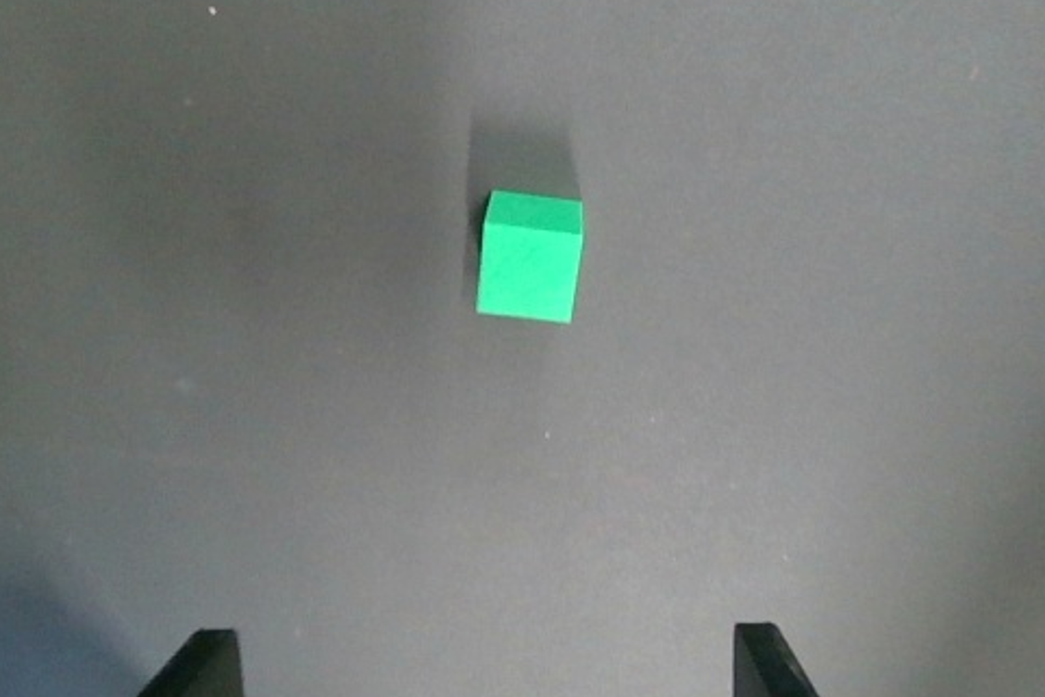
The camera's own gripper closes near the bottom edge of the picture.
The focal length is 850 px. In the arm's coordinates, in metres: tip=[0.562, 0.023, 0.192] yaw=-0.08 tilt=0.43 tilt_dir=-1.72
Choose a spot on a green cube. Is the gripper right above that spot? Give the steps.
Green cube: pixel (533, 233)
Going straight down, the gripper lands at: (524, 312)
Error right in the picture ≈ 0.004 m
Error up in the picture ≈ 0.030 m
Picture right, in the arm's axes = (cos(yaw), sin(yaw)) = (cos(-0.08), sin(-0.08)) = (0.997, -0.080)
Picture up, in the arm's axes = (-sin(yaw), cos(yaw)) = (0.080, 0.997)
Move = error right × picture right + error up × picture up = 0.004 × (0.997, -0.080) + 0.030 × (0.080, 0.997) = (0.006, 0.030) m
New position = tip + move = (0.562, 0.023) + (0.006, 0.030) = (0.568, 0.053) m
Length of the move = √(0.006² + 0.030²) = 0.031 m
Lined up (within 0.02 m)? 0.031 ≥ 0.02, so no
